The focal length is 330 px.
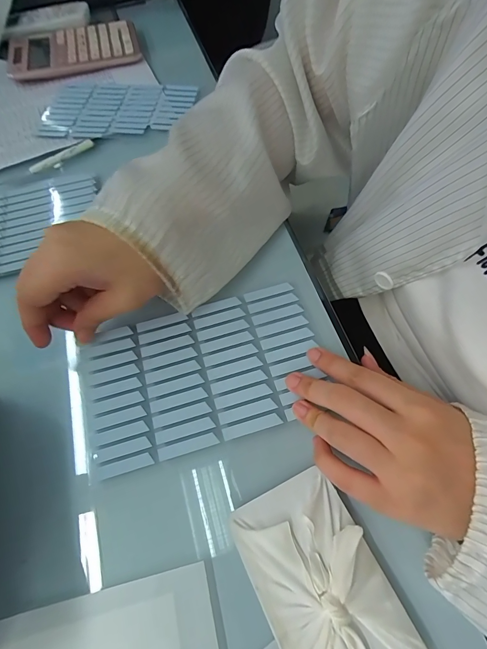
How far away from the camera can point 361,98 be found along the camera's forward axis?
0.260 metres

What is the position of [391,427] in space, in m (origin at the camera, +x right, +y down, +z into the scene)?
(0.084, 0.059, 0.188)

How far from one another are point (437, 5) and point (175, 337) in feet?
0.884

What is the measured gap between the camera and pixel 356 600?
0.177m

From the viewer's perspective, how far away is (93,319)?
0.250m

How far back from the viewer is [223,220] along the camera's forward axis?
25.4 centimetres

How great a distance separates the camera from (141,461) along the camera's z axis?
0.229 meters

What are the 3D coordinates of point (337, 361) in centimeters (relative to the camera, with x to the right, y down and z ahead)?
(6.6, 2.6, 23.4)

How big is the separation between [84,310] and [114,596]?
7.28 inches

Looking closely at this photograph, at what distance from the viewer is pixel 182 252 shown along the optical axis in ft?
0.766

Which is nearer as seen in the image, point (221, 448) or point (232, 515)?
point (232, 515)

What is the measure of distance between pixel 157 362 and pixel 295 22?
281 millimetres

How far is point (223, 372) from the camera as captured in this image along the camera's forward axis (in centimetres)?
25.6

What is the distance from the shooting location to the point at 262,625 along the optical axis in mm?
183

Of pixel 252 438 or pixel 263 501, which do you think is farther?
pixel 252 438

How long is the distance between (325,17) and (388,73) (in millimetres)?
72

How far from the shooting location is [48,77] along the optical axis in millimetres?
479

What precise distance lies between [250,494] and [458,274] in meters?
0.198

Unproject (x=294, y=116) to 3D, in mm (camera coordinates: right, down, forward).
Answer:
(44, -179, 296)

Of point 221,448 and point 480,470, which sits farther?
point 221,448

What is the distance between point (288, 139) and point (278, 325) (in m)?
0.168
